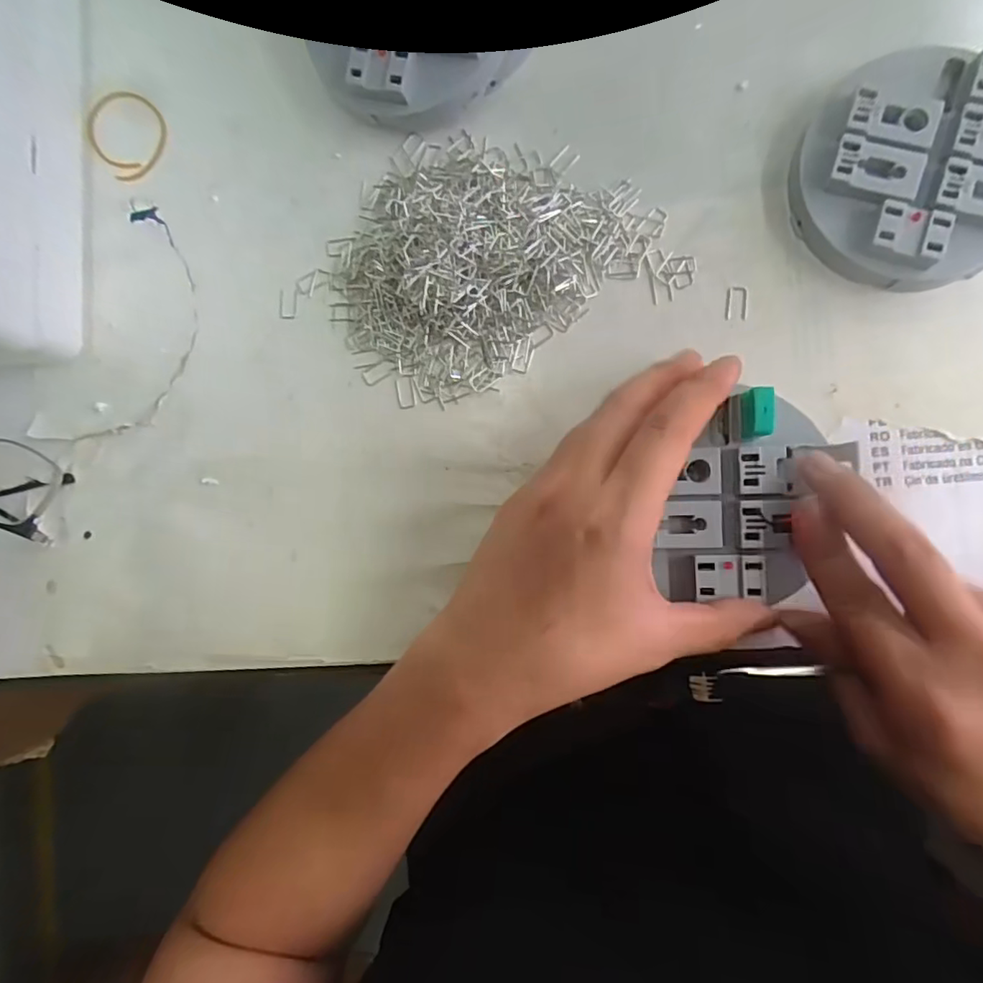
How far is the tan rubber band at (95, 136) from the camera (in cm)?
30.6
